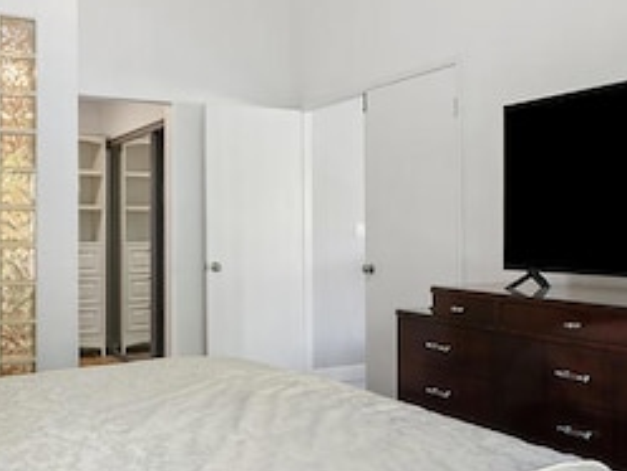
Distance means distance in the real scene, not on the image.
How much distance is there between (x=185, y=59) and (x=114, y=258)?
237 centimetres

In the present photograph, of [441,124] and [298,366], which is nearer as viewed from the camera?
[441,124]

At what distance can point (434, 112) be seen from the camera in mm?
4008

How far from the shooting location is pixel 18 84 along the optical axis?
10.8 feet

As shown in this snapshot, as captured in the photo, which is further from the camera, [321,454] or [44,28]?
[44,28]

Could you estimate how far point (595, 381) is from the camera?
255 cm

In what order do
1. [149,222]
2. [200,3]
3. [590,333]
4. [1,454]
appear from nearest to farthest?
[1,454] → [590,333] → [200,3] → [149,222]

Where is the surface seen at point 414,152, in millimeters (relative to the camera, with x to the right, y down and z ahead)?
(545, -477, 4152)

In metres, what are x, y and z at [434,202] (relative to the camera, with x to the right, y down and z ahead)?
(0.64, -0.18, 4.03)

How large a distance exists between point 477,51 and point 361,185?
185 centimetres

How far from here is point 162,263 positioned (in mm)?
5156

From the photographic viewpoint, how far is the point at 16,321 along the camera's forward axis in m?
3.28

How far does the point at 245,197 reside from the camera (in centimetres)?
473

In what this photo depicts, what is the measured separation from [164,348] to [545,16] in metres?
3.07

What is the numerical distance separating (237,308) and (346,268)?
98 centimetres

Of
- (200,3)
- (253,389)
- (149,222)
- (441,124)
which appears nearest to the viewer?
(253,389)

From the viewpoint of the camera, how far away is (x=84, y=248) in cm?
620

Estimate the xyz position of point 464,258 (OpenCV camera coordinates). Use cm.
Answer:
(76, 12, 385)

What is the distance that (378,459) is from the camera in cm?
126

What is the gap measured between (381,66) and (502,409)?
2281 mm

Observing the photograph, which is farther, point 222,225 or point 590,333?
point 222,225

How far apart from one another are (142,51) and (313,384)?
127 inches

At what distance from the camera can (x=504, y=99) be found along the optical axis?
361 cm
